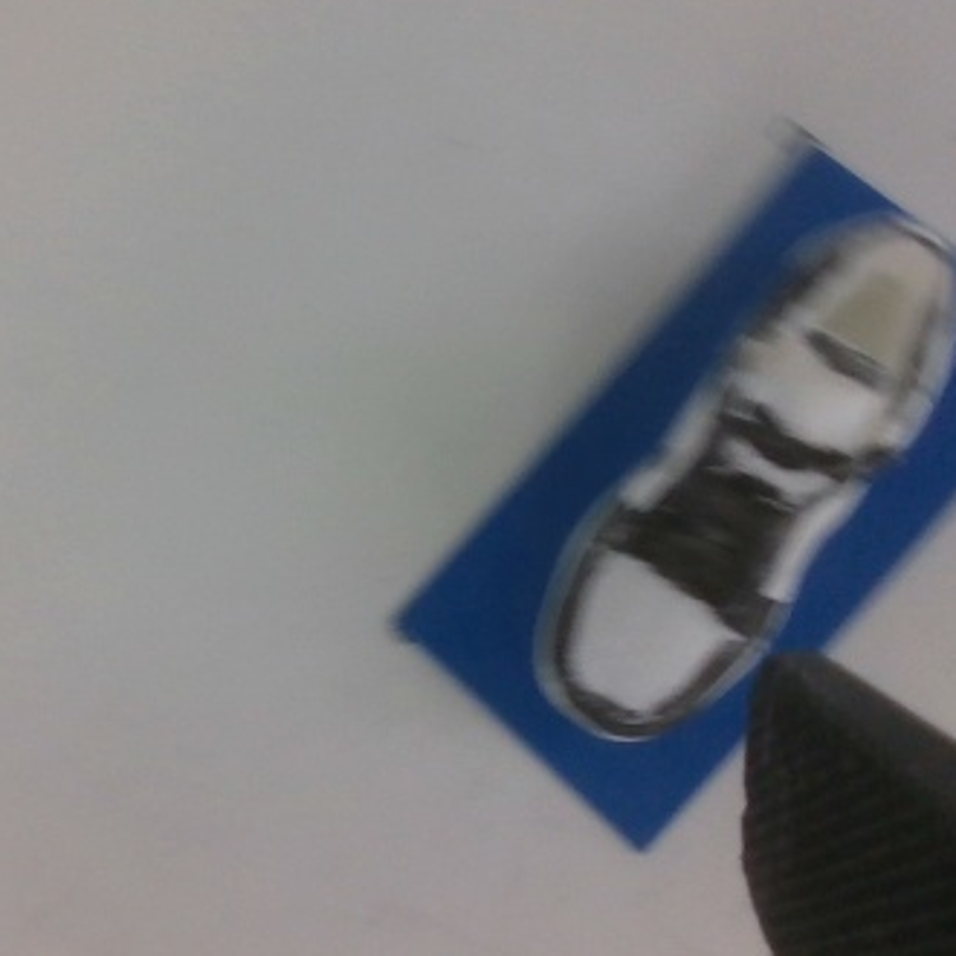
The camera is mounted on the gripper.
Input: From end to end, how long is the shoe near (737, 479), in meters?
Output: roughly 0.155 meters
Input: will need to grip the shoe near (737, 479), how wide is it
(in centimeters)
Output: roughly 4.7 centimeters
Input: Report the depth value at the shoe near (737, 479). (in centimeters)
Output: roughly 33.4 centimeters
